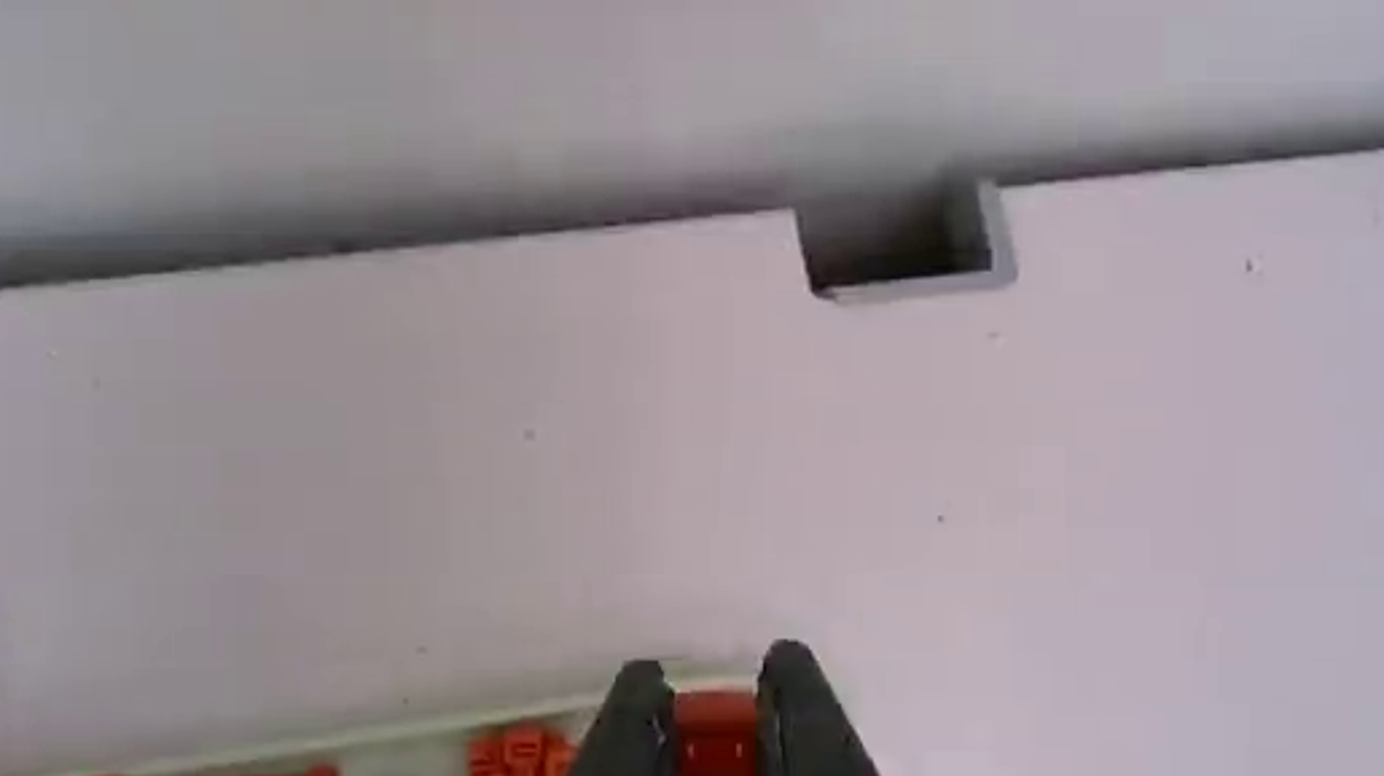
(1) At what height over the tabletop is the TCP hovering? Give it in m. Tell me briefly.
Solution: The fingertips are 0.196 m off the tabletop.
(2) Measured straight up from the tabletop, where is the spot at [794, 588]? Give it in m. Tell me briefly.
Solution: Relative to the tabletop, the height of the spot at [794, 588] is 0.000 m.
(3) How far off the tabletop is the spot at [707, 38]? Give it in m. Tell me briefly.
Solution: The spot at [707, 38] is 0.066 m above the tabletop.
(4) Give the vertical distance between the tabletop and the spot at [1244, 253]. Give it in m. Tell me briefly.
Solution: Measured up from the tabletop, the spot at [1244, 253] is at 0.000 m.
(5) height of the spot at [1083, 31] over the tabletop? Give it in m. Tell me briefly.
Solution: The spot at [1083, 31] is 0.058 m above the tabletop.
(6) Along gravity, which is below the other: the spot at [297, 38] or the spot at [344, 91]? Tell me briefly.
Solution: Of the spot at [297, 38] and the spot at [344, 91], the spot at [344, 91] is lower.
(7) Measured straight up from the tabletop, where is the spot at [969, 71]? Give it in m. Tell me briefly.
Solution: Measured up from the tabletop, the spot at [969, 71] is at 0.040 m.
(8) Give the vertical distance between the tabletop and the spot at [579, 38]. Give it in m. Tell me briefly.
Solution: Relative to the tabletop, the height of the spot at [579, 38] is 0.069 m.
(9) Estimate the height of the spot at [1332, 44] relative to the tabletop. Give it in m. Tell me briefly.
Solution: The spot at [1332, 44] is 0.042 m above the tabletop.
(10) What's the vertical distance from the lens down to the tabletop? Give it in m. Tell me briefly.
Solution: The camera is 0.296 m above the tabletop.
